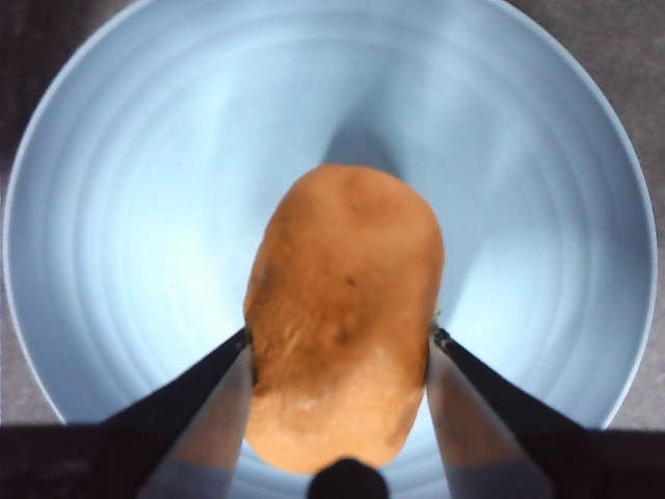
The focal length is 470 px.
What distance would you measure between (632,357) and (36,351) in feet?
0.637

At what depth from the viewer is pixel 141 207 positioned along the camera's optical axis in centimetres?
15.8

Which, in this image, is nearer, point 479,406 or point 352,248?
point 479,406

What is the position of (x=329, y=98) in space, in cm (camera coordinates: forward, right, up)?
(14.7, -0.3, 4.7)

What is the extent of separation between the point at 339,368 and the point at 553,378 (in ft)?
0.317

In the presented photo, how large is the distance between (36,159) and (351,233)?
95 millimetres

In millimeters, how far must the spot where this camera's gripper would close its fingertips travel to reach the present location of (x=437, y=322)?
52

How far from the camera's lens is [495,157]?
15.0 cm

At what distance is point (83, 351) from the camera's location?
0.544ft

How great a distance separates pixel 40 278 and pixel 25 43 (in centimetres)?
7.5

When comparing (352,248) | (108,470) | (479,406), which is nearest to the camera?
(108,470)

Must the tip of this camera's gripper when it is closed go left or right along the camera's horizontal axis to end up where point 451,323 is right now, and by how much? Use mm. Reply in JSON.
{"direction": "right", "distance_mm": 40}

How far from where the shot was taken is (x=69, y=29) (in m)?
0.150

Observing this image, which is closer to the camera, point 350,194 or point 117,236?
point 350,194

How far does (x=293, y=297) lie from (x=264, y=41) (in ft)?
0.246

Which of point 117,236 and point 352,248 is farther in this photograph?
point 117,236

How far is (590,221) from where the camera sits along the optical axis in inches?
5.96

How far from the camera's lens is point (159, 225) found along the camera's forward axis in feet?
0.528

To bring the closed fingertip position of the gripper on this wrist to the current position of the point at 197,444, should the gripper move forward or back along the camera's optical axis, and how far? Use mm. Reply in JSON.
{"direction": "back", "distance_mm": 42}

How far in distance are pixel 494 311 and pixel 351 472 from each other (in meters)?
0.084

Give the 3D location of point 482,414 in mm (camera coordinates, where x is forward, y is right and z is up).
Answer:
(97, 29, -34)

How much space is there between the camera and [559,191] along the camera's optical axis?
15.1cm

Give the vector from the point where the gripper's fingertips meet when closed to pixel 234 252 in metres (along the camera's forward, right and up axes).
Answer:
(0.031, -0.037, 0.025)

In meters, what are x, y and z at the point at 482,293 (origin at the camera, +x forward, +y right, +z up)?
(0.166, 0.050, -0.016)

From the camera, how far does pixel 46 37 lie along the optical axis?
0.150 metres

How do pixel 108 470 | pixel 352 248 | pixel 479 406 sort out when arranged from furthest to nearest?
pixel 352 248, pixel 479 406, pixel 108 470

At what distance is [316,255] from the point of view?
123 millimetres
